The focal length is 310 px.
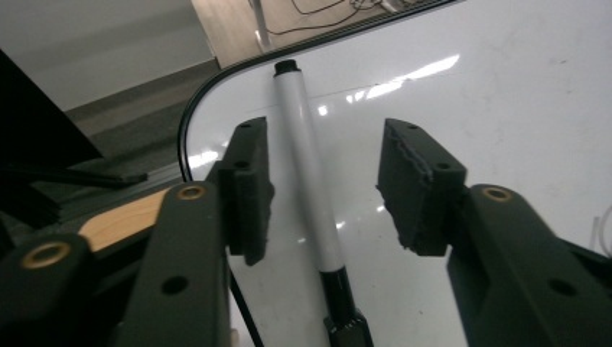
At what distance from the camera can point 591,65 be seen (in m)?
0.135

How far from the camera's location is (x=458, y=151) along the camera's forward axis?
0.127 metres

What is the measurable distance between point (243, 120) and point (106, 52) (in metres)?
1.483

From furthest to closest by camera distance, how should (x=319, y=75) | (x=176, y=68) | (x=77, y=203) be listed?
1. (x=176, y=68)
2. (x=77, y=203)
3. (x=319, y=75)

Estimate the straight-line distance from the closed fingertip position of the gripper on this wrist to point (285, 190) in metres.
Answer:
0.019

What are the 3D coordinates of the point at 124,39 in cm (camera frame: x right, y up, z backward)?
(-73.2, 54.1, -125.5)

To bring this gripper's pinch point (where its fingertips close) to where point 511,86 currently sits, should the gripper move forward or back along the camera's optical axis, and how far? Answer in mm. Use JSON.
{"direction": "forward", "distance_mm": 22}

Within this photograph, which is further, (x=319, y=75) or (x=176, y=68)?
(x=176, y=68)

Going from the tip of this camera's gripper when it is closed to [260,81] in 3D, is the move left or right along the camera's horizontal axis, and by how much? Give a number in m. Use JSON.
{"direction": "left", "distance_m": 0.021}

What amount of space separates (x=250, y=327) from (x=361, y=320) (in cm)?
4.2

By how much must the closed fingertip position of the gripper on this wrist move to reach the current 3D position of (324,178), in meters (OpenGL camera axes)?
(0.002, -0.006, -0.010)

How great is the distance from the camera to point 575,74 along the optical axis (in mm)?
134

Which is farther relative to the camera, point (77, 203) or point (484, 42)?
point (77, 203)

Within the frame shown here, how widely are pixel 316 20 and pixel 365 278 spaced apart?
130.4 centimetres

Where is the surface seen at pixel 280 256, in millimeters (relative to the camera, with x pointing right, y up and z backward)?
(-10, -31, -117)

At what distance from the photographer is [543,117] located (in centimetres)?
13.2

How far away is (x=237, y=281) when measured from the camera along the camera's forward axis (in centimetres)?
11.5

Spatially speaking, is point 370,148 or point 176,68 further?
point 176,68

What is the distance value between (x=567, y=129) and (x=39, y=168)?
1385 mm

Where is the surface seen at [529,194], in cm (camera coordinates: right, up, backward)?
(9.6, -0.9, -13.3)

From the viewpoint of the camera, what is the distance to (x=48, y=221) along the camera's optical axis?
1182 mm

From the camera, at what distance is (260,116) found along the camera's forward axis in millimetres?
114

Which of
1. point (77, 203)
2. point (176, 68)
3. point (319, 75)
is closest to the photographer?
point (319, 75)

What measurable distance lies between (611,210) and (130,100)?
1681 millimetres

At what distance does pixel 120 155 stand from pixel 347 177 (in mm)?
1398

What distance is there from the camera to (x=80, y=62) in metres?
1.276

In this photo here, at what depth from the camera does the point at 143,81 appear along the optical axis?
1.420 meters
